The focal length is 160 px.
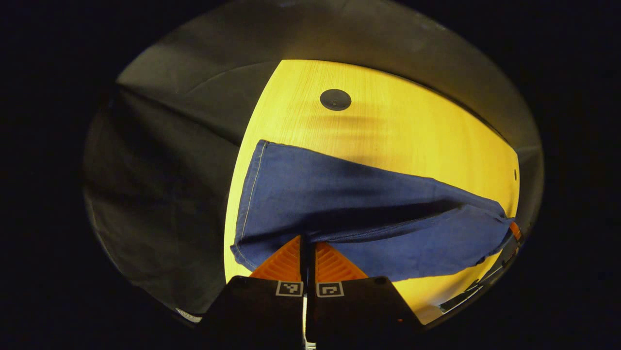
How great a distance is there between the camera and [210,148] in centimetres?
47.4

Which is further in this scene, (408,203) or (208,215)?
(208,215)

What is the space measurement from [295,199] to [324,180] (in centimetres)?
4.8

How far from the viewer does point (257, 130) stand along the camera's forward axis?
222 millimetres

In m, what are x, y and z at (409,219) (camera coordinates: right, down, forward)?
(0.146, 0.070, 0.185)

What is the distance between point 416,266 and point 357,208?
0.173 meters

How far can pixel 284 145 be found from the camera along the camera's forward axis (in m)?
0.210

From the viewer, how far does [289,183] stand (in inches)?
8.12

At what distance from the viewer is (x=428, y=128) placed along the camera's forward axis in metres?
0.201

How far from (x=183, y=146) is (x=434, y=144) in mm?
654

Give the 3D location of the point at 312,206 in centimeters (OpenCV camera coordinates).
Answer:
(0.3, 4.3, 19.9)

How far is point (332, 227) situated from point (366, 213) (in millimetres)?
50

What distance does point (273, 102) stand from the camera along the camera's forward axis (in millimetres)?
225

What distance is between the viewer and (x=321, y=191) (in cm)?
20.1

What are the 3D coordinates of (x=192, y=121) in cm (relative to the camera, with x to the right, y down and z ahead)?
(-38.0, -20.6, 36.6)

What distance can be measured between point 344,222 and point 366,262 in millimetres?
81

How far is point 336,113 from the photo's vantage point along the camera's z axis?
0.215 metres

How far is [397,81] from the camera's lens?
0.698 ft

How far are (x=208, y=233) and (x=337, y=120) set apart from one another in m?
0.617

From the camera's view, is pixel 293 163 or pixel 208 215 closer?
pixel 293 163
